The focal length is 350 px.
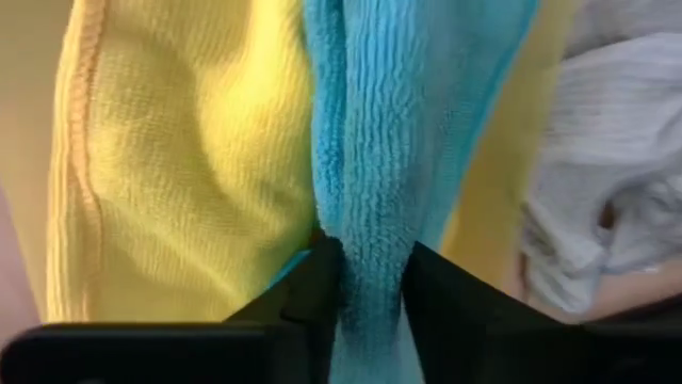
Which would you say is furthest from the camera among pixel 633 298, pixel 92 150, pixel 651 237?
pixel 633 298

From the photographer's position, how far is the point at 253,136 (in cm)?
10.5

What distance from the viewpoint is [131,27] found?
0.097 m

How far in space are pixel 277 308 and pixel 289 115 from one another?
0.059 metres

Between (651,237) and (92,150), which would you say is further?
(651,237)

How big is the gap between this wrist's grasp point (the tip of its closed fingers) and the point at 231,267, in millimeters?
52

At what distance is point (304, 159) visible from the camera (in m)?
0.107

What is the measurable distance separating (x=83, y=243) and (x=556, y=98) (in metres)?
0.222

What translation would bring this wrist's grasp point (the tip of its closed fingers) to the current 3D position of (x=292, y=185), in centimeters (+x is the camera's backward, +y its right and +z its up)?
(-0.1, -2.7, 2.2)

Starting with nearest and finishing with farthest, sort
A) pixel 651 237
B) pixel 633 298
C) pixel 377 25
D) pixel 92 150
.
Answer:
pixel 377 25
pixel 92 150
pixel 651 237
pixel 633 298

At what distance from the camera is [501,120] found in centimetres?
17.5

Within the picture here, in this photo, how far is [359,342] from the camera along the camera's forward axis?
0.095m

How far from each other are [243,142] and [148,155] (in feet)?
0.098

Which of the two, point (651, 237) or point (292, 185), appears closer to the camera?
point (292, 185)

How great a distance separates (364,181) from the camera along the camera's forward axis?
8.6 centimetres

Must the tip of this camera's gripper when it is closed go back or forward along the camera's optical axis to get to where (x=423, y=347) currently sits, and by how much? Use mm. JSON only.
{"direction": "back", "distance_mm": 26}

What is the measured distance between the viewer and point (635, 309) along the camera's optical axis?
0.272m

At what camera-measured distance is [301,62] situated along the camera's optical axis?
9.7 centimetres

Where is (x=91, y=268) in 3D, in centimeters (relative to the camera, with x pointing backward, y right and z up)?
(-11.5, -8.5, -2.5)

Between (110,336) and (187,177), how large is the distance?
0.278ft

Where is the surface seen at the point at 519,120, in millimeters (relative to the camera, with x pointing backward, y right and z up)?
(-179, 92, 39)

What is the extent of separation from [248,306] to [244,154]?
0.057m

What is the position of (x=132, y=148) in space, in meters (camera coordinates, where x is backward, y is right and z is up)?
(-0.104, -0.064, 0.014)

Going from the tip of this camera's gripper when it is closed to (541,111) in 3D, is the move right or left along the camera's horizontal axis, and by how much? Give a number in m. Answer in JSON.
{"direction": "right", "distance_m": 0.095}

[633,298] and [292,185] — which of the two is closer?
[292,185]

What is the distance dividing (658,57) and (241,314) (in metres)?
0.219

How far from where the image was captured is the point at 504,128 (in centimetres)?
17.8
